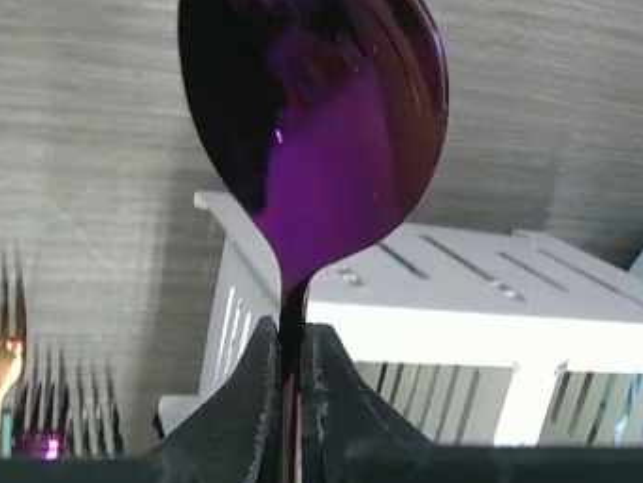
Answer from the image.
Query: How far away does point 242,417 sit from the point where this was shot? Report lengths in metres.
Result: 0.093 m.
Query: How distant is point 302,268 from point 445,283? Report lengths in metres.
Result: 0.134 m.
Query: Less than 0.5 m between the lens and point 210,338?
Result: Yes.
Query: For point 445,283 and point 381,76, which is farther from the camera?
Result: Point 445,283.
Query: Find the distance between point 280,61 and the camera. Report lengths in metres.
Result: 0.121 m.
Query: Find the depth of point 302,268. Report lengths in metres.
Result: 0.133 m.
Query: Range to point 159,310? Report lengths in metres.
Result: 0.333 m.
